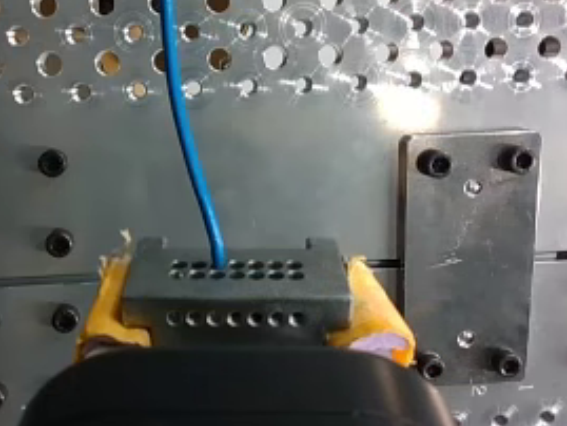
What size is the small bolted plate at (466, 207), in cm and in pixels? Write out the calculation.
Real size ≈ 10.0 cm
Edge pixels: (471, 133), (471, 382)
Size in the image = 382 - 133 = 249 px
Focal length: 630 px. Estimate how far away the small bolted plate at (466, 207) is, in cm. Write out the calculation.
Distance from the camera = focal length * real size / size in the image = 630 * 10.0 / 249 = 25.3 cm
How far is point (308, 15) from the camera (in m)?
0.226
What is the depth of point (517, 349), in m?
0.253
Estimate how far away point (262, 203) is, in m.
0.239
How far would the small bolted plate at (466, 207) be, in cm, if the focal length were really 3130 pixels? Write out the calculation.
Distance from the camera = focal length * real size / size in the image = 3130 * 10.0 / 249 = 125.7 cm
